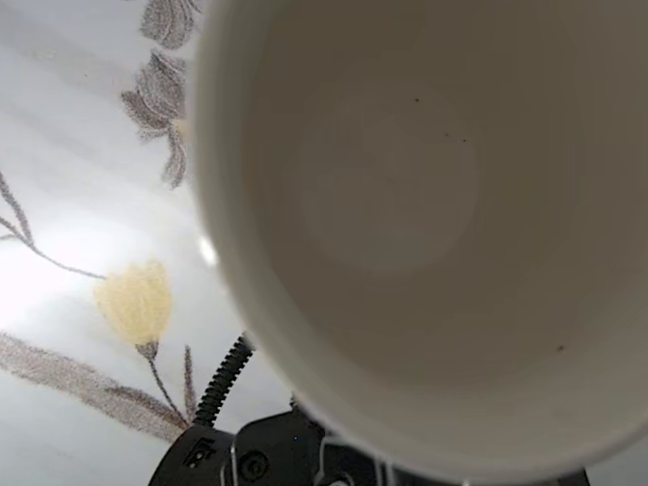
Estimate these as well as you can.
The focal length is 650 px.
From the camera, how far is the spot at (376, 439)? 7.8 cm
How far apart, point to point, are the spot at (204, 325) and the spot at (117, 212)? 12.7 cm
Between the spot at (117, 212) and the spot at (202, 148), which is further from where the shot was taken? the spot at (117, 212)
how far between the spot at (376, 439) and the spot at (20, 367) 73.2 cm
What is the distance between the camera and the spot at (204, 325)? 70.5 cm
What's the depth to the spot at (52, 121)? 70.1 cm
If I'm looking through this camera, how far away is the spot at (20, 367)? 75.3 cm
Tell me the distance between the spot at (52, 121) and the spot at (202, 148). 66.9 cm
